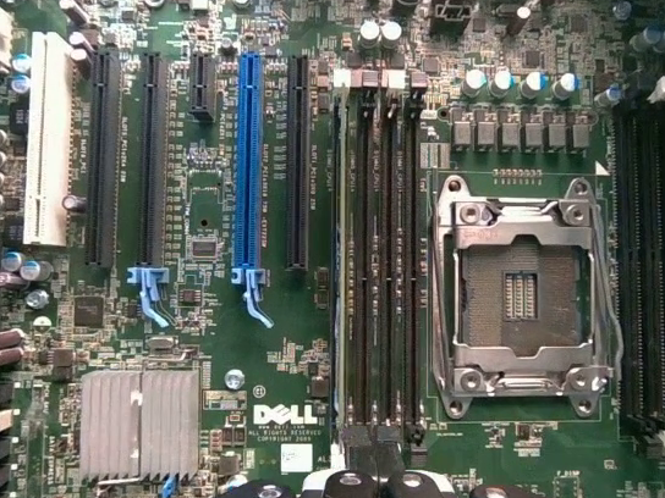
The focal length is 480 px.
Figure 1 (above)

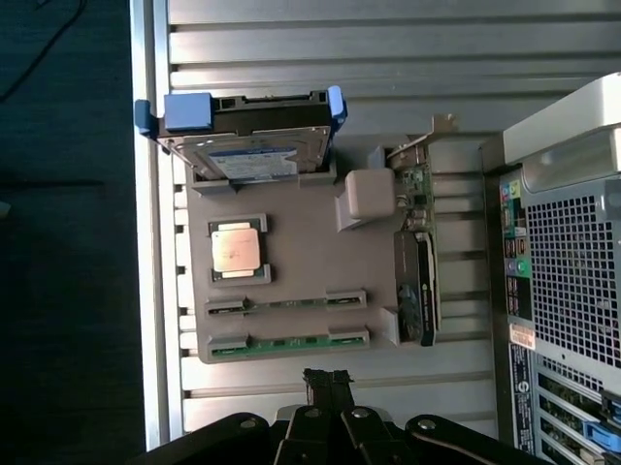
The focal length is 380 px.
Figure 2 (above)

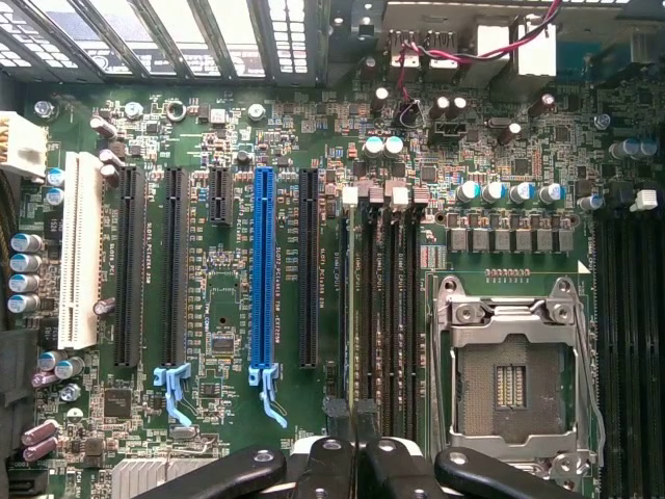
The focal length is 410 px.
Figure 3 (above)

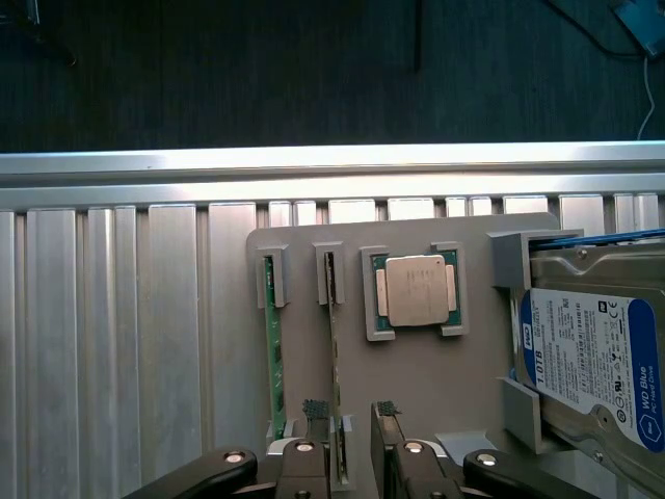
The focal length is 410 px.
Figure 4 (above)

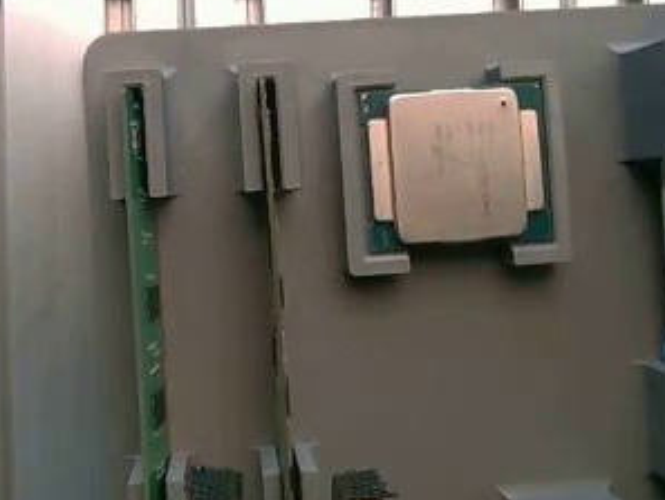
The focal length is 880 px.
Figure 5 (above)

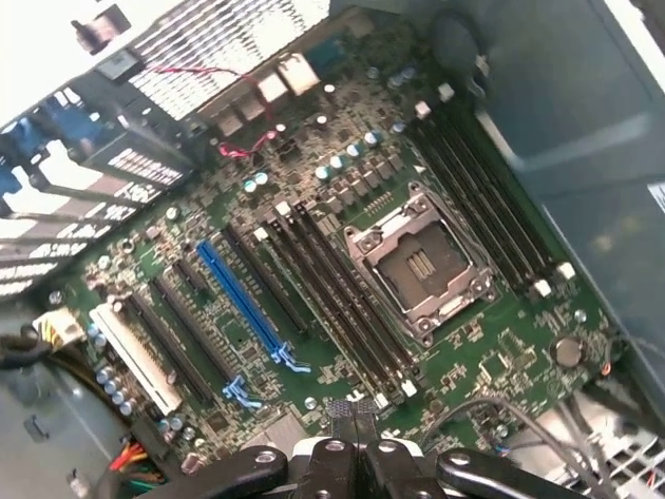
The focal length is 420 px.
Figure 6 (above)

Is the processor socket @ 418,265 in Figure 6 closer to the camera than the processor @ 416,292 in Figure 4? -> no
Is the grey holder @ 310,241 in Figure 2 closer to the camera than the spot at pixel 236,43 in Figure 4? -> yes
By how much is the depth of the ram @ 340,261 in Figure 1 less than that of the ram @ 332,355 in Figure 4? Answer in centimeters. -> 4.8 centimeters
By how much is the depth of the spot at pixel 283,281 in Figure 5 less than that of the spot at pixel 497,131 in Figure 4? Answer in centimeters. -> 89.5 centimeters
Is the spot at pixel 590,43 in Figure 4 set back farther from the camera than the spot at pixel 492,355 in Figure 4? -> yes
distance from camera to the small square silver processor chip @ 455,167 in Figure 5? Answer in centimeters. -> 25.2 centimeters
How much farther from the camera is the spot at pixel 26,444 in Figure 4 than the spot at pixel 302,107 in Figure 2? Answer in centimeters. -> 4.1 centimeters
